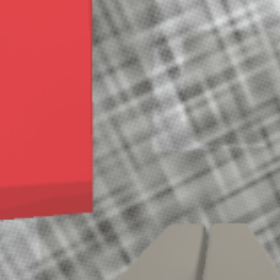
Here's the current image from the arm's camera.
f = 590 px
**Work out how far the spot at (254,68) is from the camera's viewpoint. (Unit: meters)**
It's about 0.19 m away.

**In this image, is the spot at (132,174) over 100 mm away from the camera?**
Yes.

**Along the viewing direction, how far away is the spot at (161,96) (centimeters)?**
Its depth is about 19 cm.

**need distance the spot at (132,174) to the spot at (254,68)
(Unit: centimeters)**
5 cm or so.

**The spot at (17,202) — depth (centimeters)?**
It's roughly 13 cm from the lens.

